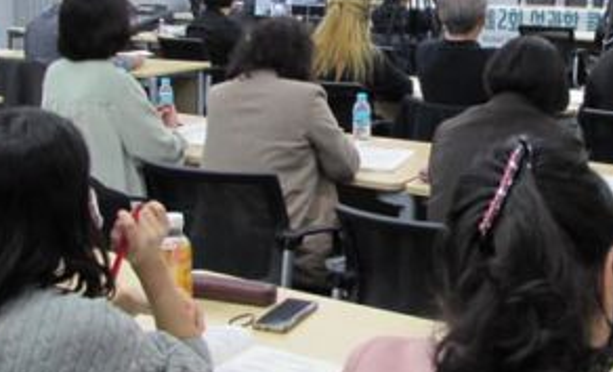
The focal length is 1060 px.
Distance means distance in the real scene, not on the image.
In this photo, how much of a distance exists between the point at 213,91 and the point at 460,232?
7.57 ft

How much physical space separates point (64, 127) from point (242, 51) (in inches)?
71.7

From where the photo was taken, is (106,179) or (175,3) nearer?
(106,179)

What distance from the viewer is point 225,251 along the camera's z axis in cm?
324

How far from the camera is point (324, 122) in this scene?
3.31 metres

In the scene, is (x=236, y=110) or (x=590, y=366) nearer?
(x=590, y=366)

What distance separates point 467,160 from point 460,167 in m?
0.02

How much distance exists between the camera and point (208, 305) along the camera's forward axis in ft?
7.51

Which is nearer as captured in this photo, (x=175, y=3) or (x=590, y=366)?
(x=590, y=366)

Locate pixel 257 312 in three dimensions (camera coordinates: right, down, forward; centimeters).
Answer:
(-10, 26, 225)

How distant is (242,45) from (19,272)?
1943 mm

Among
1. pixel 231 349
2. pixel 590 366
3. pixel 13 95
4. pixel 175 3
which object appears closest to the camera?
pixel 590 366

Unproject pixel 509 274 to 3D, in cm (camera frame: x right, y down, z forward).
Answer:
(20, 9, 107)

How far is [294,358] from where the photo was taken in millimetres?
1990

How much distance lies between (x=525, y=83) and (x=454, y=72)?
6.21 ft

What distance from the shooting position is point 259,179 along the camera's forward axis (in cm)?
307

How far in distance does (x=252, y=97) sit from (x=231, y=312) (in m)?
1.18

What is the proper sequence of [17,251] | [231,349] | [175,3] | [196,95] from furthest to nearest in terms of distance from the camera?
[175,3] > [196,95] > [231,349] > [17,251]

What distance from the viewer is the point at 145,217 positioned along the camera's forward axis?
180cm

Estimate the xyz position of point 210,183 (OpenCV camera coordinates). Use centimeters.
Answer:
(-28, -1, 314)

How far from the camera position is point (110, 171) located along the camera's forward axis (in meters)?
3.55

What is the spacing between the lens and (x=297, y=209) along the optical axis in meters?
3.32

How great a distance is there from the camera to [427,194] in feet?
11.4
